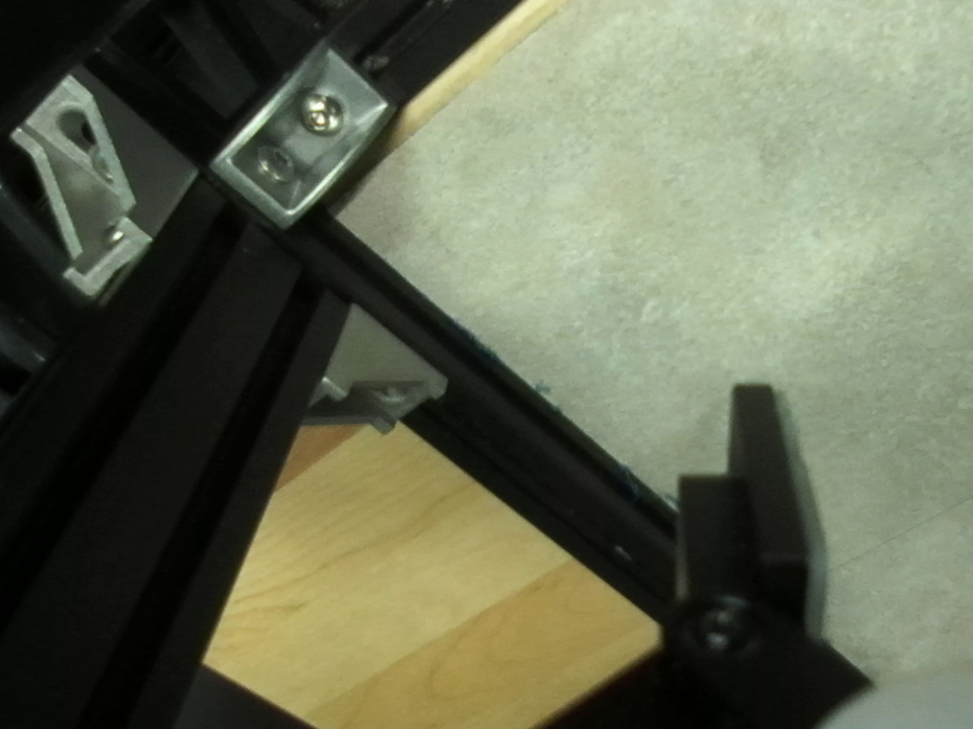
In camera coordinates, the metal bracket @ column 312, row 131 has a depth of 23.1 cm.
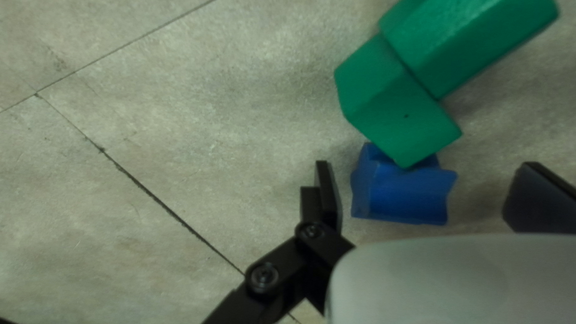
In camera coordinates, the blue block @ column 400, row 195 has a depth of 15.5 cm.
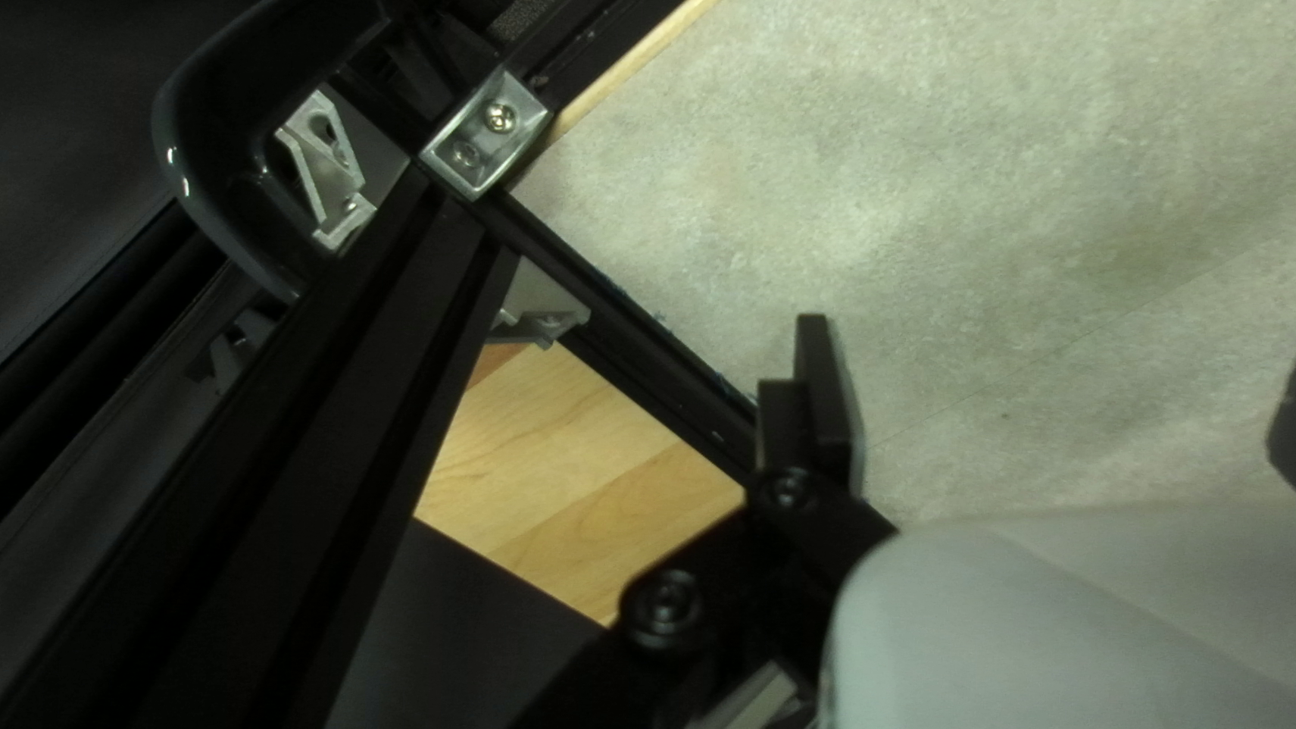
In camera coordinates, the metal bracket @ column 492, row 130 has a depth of 23.1 cm.
